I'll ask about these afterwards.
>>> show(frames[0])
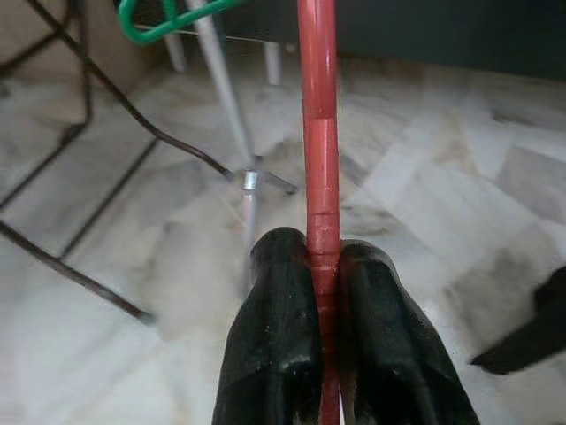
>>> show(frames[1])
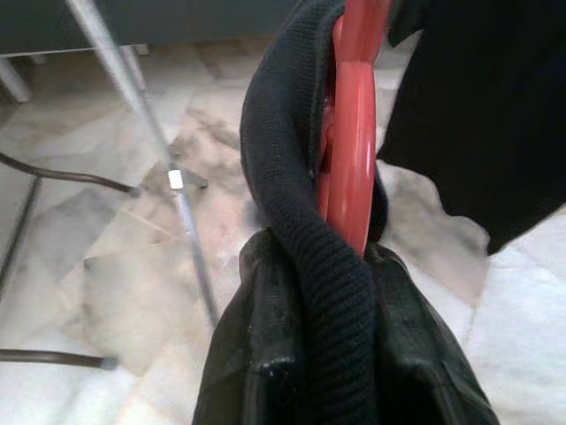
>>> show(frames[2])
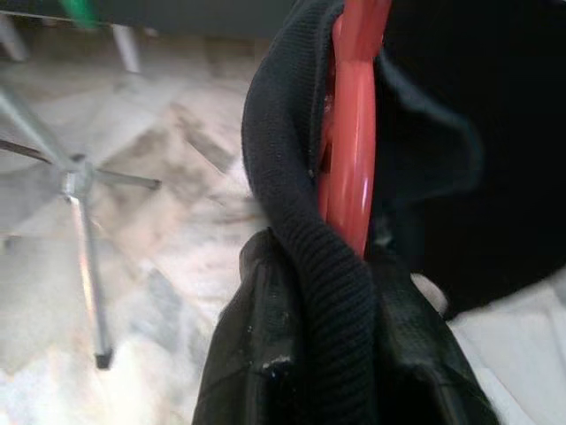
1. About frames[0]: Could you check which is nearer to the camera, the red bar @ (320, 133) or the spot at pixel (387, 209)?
the red bar @ (320, 133)
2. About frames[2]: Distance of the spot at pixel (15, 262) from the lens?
81.5 cm
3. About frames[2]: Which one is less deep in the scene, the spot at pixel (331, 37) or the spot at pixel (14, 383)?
the spot at pixel (331, 37)
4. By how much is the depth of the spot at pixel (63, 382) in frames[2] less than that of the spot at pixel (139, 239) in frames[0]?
23.6 cm
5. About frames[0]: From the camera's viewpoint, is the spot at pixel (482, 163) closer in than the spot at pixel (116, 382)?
no
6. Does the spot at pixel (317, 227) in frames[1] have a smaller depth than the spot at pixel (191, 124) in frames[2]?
yes
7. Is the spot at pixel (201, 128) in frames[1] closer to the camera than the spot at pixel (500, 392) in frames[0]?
no
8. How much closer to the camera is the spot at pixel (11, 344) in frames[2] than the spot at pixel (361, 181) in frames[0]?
28.3 cm
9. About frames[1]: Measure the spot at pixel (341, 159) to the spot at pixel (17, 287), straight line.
101.0 cm
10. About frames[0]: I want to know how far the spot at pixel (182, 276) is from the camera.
85.7 cm
